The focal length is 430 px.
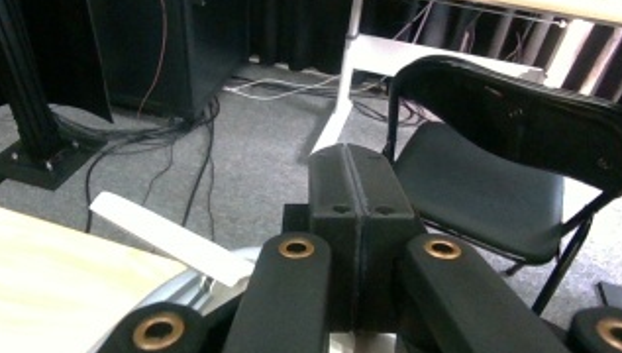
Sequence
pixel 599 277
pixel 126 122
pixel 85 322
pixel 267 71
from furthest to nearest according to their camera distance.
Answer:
pixel 267 71, pixel 126 122, pixel 599 277, pixel 85 322

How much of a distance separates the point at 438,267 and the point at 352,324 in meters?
0.024

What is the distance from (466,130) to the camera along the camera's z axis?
739 millimetres

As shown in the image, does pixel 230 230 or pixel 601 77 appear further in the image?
pixel 601 77

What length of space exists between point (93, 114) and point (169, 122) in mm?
291

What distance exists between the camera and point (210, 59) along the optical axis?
5.557ft

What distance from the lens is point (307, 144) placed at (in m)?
1.740

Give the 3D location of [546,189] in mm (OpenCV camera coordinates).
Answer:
(532, 29, 972)

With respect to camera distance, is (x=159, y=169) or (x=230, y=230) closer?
(x=230, y=230)

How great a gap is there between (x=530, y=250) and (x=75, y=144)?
4.925 feet

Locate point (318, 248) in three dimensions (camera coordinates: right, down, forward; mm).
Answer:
(1, 12, 73)

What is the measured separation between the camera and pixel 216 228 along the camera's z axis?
1354 mm

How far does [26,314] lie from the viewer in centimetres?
45.0

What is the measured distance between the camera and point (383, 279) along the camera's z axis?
82mm

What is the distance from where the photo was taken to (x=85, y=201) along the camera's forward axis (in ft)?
4.525

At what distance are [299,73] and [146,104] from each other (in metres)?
0.840

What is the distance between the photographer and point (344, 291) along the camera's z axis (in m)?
0.082

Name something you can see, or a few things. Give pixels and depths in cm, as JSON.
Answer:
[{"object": "black folding chair", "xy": [513, 153], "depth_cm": 72.3}]
